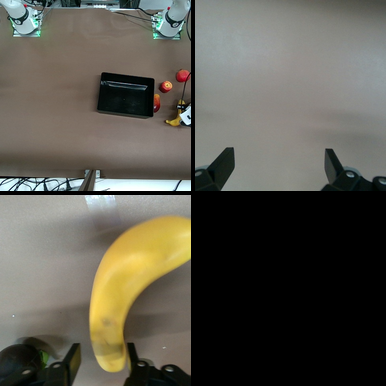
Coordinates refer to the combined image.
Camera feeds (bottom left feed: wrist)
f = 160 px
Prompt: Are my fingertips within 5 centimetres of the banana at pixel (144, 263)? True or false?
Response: False.

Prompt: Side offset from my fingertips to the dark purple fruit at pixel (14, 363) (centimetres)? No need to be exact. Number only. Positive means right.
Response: -10

